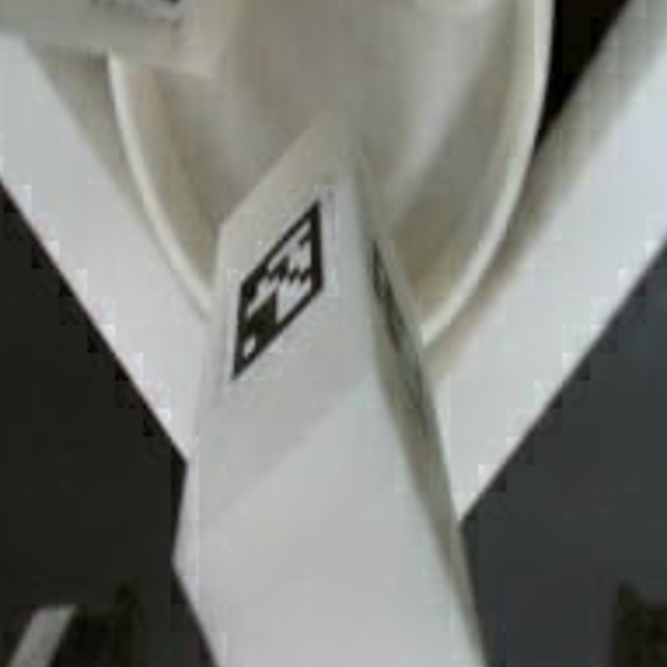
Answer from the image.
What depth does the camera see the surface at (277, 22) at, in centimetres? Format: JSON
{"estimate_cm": 14.4}
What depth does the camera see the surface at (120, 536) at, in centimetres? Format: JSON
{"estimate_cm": 18.7}
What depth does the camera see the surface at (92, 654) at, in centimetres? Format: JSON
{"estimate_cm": 7.4}
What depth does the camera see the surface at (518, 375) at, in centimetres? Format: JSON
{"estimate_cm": 13.4}
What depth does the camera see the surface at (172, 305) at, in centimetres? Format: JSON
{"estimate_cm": 13.9}
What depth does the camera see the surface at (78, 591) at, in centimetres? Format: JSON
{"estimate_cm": 19.2}
